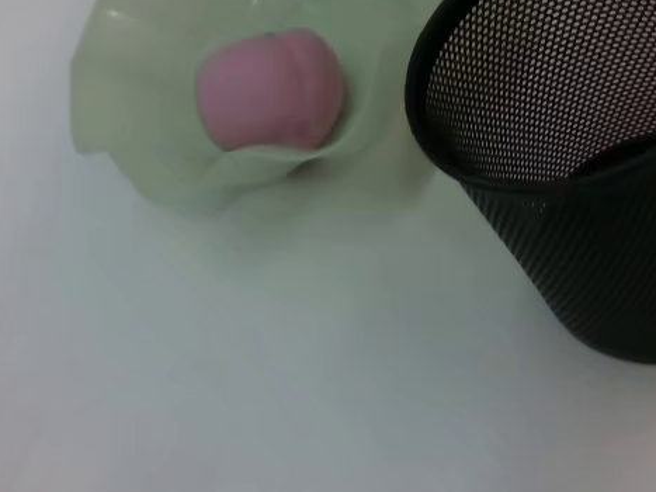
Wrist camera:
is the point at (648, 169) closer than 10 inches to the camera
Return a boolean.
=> True
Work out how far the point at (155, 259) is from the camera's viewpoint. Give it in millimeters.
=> It's about 394 millimeters away.
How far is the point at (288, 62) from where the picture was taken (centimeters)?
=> Roughly 34.3 centimeters.
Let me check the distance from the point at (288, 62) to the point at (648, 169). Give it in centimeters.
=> Best guess: 19.5 centimeters.
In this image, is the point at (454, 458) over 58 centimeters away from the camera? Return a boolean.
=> False
